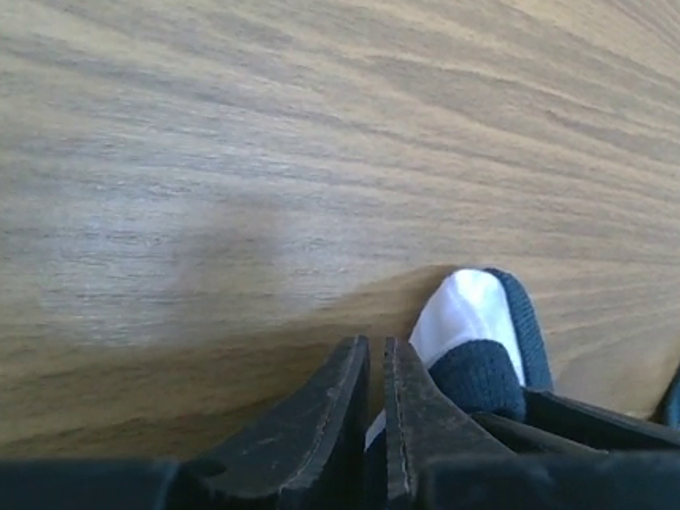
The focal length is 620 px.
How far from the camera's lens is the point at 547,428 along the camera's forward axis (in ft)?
0.45

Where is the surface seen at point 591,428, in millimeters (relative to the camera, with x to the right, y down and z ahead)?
(54, 37, 127)

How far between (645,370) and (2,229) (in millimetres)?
241

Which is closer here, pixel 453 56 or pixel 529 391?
pixel 529 391

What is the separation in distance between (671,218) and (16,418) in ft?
0.82

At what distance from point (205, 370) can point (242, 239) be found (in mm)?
30

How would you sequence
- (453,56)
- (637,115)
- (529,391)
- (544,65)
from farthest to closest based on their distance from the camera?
(637,115) → (544,65) → (453,56) → (529,391)

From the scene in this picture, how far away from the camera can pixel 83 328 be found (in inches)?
4.84

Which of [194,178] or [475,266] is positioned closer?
[194,178]

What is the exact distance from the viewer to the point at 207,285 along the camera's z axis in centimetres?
13.7

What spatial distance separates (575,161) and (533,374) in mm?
88

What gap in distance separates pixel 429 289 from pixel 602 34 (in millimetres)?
122

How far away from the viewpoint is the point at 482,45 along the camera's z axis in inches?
7.21

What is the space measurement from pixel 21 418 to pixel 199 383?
34mm

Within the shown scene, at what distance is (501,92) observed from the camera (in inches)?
7.44

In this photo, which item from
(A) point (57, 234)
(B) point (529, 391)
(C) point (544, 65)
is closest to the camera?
(A) point (57, 234)

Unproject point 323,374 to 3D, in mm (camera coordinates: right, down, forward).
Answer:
(-3, 23, 121)

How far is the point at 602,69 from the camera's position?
221mm

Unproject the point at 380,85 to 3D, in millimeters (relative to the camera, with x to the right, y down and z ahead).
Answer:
(11, -44, 162)

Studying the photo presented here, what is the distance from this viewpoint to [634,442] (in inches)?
4.74

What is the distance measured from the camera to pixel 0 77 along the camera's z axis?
0.11m

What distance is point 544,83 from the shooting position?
0.661 ft

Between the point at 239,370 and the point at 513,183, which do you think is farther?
the point at 513,183
